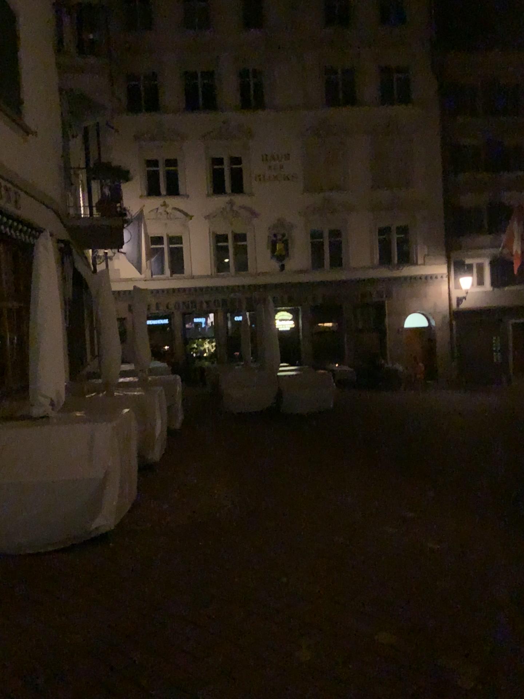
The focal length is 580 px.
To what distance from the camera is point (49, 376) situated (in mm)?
4695

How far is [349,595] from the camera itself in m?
3.55

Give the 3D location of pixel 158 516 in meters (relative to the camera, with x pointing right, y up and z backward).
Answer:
(-0.88, -1.50, -4.99)

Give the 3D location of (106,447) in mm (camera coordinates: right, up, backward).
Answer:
(-1136, -779, -4266)

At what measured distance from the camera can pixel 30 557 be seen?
13.4 feet

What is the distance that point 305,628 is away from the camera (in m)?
3.13

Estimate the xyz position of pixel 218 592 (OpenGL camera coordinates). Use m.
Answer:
(-0.26, -1.53, -3.54)

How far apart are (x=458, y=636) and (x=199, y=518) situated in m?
2.42

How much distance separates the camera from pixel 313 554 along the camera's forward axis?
4191 mm

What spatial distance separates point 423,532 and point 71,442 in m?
2.84

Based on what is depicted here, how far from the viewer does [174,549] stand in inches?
167

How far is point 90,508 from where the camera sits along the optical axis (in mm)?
4234

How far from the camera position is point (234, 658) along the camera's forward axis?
2.83 meters

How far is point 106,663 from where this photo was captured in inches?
109

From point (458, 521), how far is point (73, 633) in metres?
3.25
